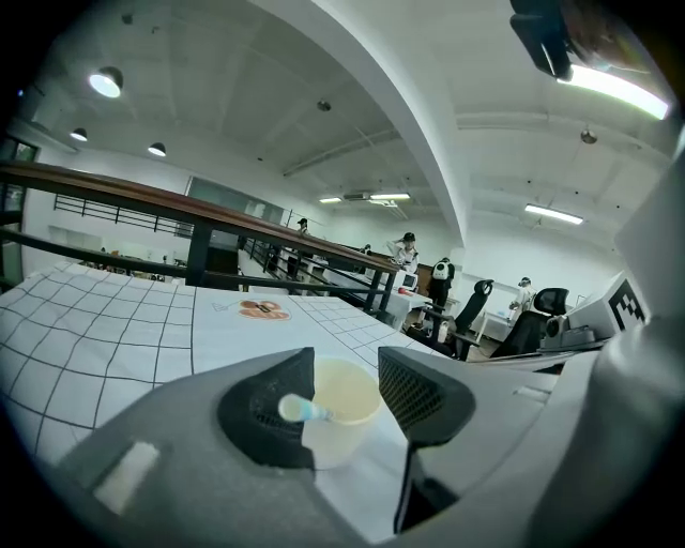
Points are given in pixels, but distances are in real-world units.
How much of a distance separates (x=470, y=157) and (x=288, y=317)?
3.05 m

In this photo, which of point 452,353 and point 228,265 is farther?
point 228,265

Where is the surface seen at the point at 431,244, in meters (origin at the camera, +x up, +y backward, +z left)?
(0.655, -3.642, -2.157)

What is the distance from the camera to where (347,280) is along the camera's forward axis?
5.446ft

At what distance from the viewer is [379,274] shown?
1.30 metres

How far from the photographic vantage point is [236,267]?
386.0cm

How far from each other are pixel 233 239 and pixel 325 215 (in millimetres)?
2971

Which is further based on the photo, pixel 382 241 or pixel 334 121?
pixel 382 241

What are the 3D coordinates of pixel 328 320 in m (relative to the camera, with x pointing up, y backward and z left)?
(-0.143, -0.459, 0.044)

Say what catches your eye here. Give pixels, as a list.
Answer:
- pale blue-white straw (299, 410)
- cream round cup (348, 419)

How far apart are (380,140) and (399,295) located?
8.604ft

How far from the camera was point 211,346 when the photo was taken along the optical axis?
0.664 feet

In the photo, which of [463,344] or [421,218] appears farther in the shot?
[421,218]

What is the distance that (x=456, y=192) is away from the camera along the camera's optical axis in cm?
179.0

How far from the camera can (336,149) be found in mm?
2784

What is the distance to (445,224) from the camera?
350.0 cm

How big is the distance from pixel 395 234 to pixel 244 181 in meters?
4.30

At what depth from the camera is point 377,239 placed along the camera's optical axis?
4304 millimetres
